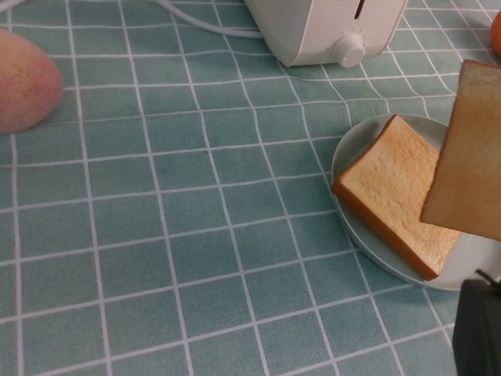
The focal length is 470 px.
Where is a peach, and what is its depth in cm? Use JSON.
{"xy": [15, 74], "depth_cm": 31.5}
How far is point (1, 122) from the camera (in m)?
0.326
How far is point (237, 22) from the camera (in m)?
0.483
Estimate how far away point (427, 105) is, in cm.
49.8
